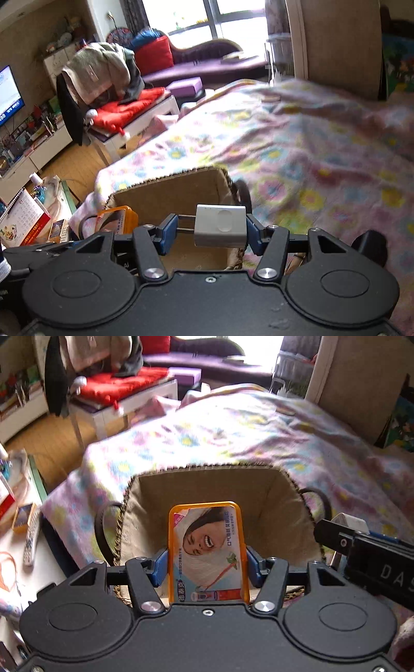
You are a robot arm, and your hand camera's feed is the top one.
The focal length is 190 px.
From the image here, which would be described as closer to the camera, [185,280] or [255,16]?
[185,280]

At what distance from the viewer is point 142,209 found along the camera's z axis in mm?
352

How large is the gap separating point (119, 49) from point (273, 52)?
0.975 m

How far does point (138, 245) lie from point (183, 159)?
1.638ft

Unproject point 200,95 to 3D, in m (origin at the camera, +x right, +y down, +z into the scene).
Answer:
(-0.080, -0.502, 1.220)

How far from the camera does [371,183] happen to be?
0.295 meters

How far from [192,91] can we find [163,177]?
980mm

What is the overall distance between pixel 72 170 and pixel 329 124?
2.019 meters

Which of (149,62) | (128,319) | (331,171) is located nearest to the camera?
(128,319)

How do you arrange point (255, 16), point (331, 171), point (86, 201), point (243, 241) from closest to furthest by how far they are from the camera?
point (243, 241)
point (331, 171)
point (86, 201)
point (255, 16)

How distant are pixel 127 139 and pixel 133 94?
352 mm

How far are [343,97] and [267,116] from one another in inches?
12.92

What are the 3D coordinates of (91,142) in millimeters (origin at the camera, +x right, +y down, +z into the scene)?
(-759, -181, 1039)

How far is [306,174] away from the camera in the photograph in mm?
366

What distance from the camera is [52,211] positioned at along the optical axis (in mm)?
611

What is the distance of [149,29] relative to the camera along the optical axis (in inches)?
67.01

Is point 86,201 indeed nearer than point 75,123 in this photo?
Yes

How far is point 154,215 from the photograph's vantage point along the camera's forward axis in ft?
1.175

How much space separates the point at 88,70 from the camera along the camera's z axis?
0.828 meters

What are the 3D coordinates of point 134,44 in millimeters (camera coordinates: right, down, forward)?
(-860, -1413, 1687)

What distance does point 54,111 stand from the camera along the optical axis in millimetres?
1829

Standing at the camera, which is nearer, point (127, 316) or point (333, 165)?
point (127, 316)

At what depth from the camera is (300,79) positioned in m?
0.725
